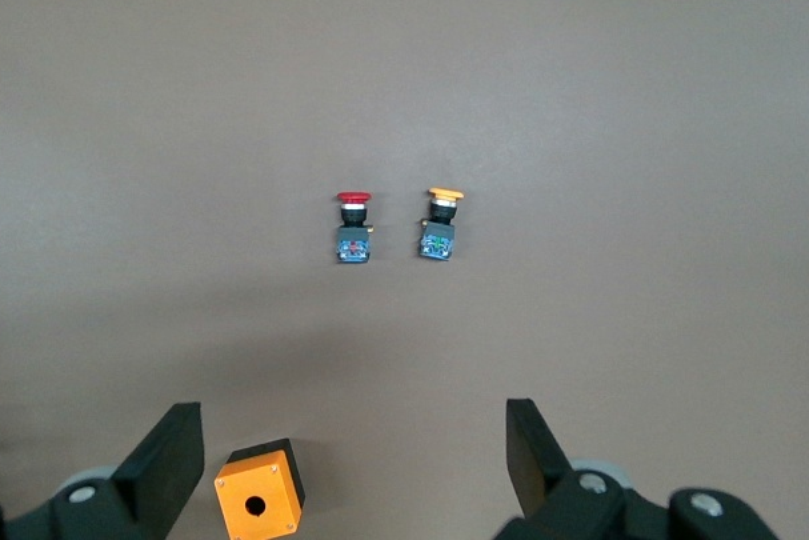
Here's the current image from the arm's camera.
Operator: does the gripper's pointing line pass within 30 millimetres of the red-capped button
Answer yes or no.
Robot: No.
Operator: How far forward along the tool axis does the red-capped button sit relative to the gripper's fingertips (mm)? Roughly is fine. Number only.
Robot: 414
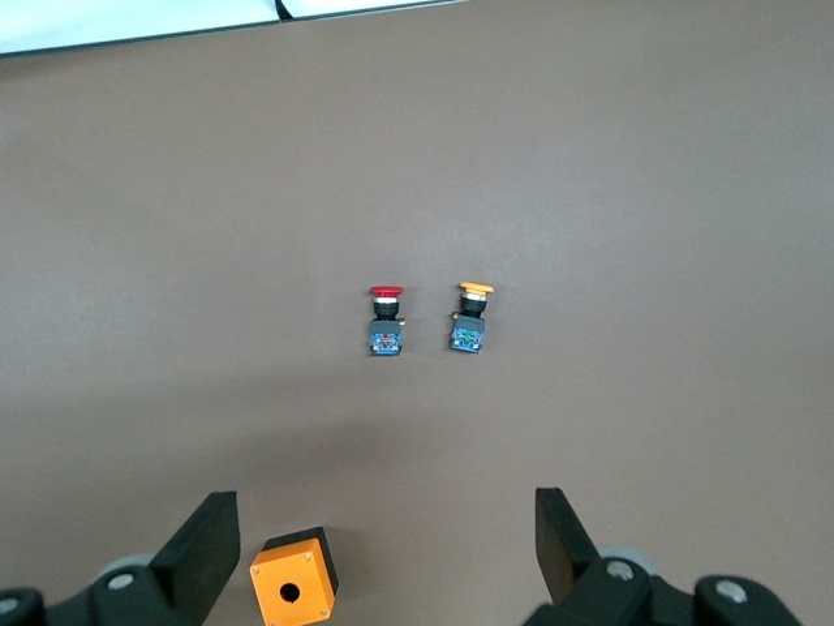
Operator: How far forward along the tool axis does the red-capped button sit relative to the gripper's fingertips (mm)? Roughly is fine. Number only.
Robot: 416
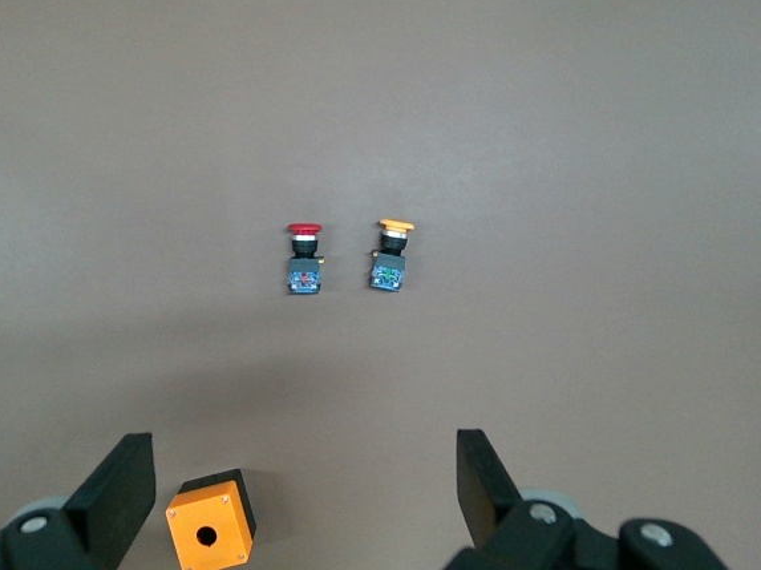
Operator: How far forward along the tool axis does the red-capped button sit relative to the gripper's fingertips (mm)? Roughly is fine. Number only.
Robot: 415
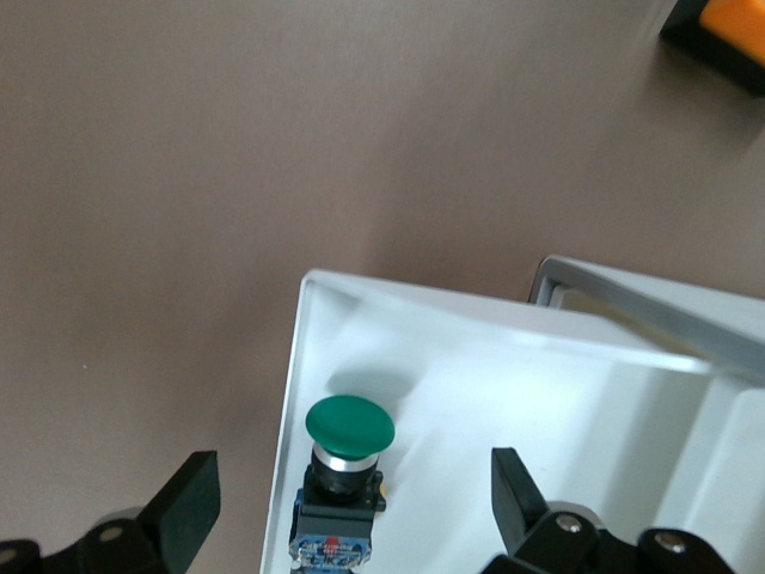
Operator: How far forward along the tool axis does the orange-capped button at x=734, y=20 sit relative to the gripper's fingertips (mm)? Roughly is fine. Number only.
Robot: 67
